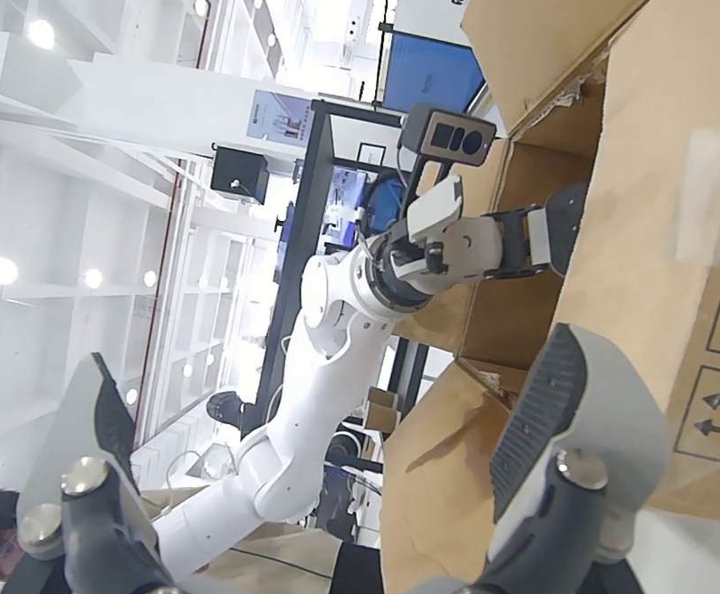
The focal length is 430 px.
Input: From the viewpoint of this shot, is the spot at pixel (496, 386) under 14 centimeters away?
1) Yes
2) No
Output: 2
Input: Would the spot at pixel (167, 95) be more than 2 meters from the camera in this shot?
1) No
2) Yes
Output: 2
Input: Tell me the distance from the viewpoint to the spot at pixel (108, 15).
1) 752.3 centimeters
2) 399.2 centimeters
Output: 2
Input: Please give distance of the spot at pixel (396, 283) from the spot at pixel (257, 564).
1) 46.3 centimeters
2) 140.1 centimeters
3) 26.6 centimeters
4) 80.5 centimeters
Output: 4
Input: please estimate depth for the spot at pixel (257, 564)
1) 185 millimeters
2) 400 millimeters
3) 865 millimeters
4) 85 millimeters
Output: 3
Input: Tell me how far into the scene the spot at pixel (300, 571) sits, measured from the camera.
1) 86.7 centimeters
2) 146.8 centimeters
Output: 1
